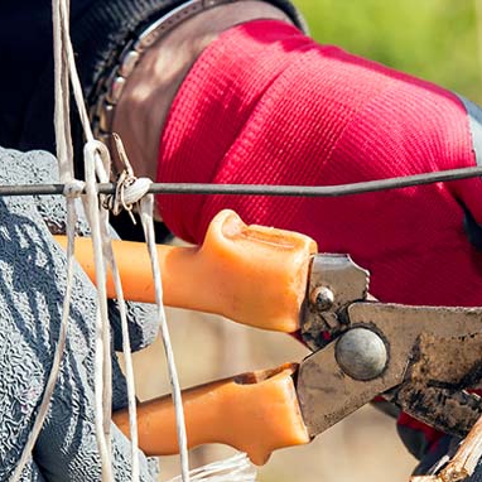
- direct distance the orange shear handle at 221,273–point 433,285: 8.2 centimeters
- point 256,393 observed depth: 52.5 centimeters
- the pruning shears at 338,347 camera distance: 51.9 centimeters
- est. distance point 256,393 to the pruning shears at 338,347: 2.6 centimeters
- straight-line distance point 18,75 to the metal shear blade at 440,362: 20.7 centimeters
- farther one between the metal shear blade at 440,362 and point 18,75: Point 18,75
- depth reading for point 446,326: 51.7 centimeters
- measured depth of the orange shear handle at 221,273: 51.7 centimeters
